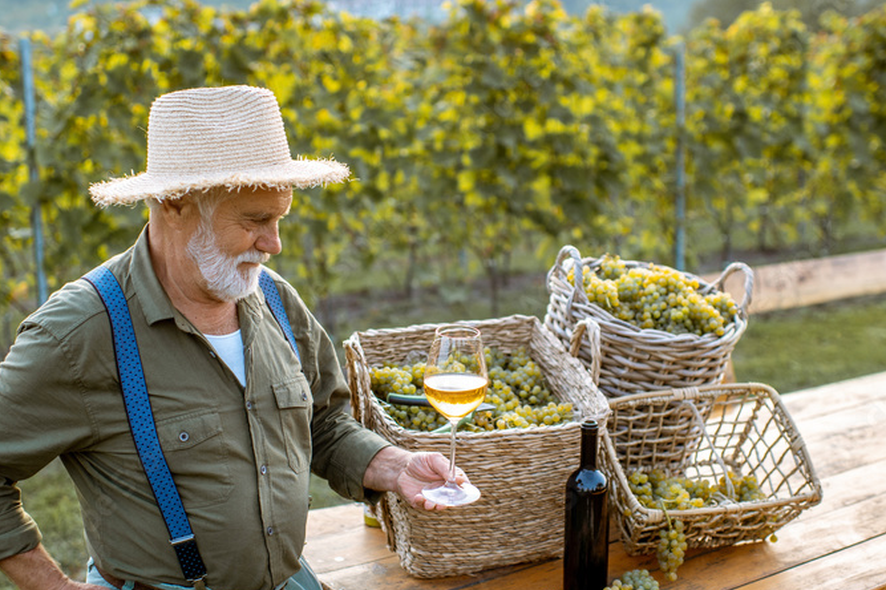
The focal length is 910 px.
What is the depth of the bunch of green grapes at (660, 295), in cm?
206.8
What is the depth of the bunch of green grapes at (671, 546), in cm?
173.5
